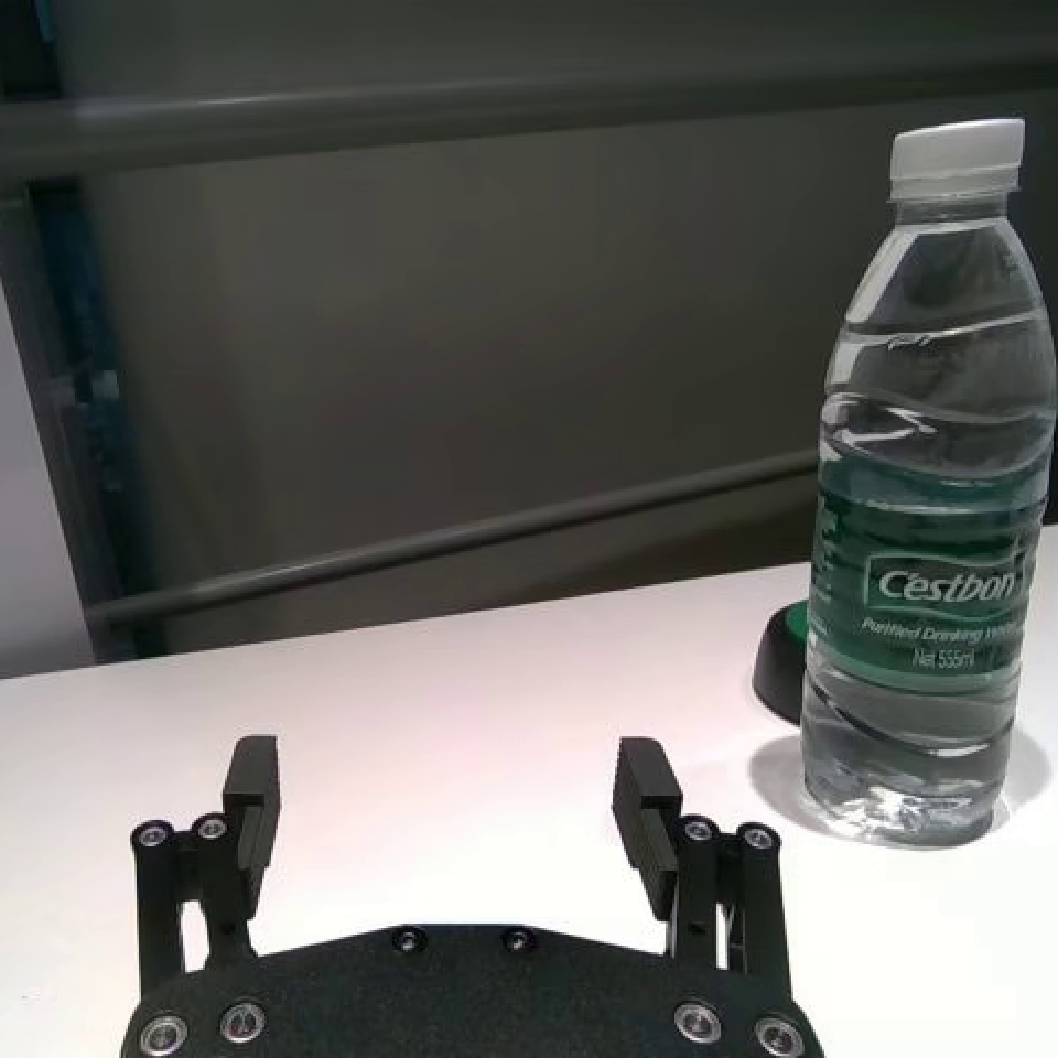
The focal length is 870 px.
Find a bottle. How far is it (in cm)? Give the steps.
Location: (929, 532)
Edges: (866, 838), (982, 122)
Span in pixels = √((982 − 866)² + (838 − 122)²) = 725 px
Real span ≈ 22.9 cm
Distance from the camera = focal length × real span / span in pixels = 870 × 22.9 / 725 = 27.5 cm
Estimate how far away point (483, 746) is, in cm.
37.5
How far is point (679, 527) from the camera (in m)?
1.033
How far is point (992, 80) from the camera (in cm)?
87.8
